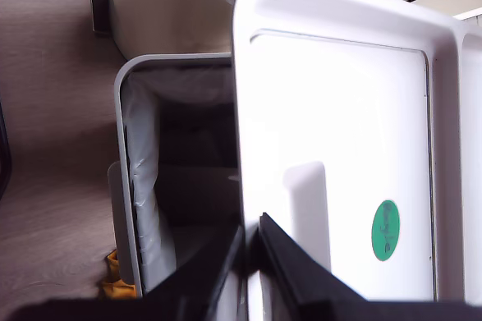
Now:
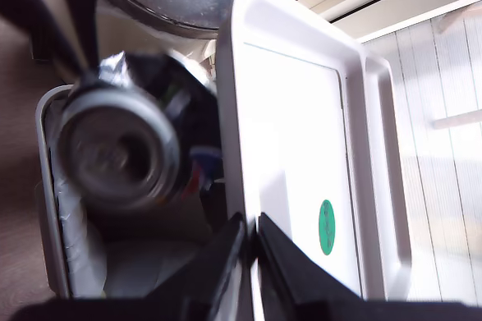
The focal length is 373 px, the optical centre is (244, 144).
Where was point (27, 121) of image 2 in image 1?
[86, 95]
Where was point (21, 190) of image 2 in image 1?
[78, 163]
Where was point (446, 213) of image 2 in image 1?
out of view
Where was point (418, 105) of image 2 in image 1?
out of view
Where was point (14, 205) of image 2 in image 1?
[71, 178]
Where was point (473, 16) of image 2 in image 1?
out of view
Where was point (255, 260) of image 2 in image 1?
moved
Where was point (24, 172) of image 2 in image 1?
[81, 146]
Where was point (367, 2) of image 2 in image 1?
out of view
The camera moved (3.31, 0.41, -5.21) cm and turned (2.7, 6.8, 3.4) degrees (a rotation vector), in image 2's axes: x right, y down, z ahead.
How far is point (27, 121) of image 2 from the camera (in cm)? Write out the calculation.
Match in image 1: (86, 95)
Lens distortion: small
Corrected for the turn = (86, 95) rotated by (-2.7, -6.8, -3.4) degrees = (29, 122)
Parallax in x = 29 - 27 = 2 px, too small to triangulate
Depth by eye ≈ 86.9 cm
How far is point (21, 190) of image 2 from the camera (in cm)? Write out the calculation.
Match in image 1: (78, 163)
Lens distortion: small
Corrected for the turn = (78, 163) rotated by (-2.7, -6.8, -3.4) degrees = (23, 194)
Parallax in y = 194 - 190 = 4 px, too small to triangulate
Depth by eye ≈ 85.6 cm
